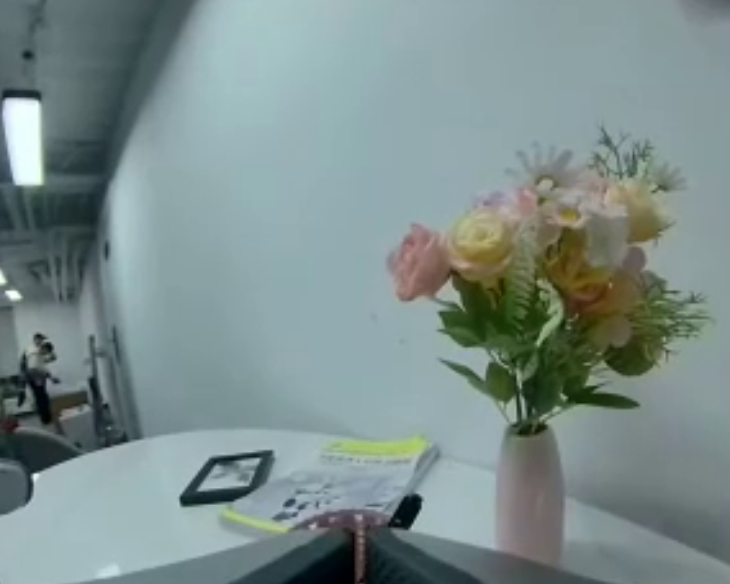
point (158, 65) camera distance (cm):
164.5
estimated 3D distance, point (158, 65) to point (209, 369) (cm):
150.3
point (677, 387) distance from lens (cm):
31.9
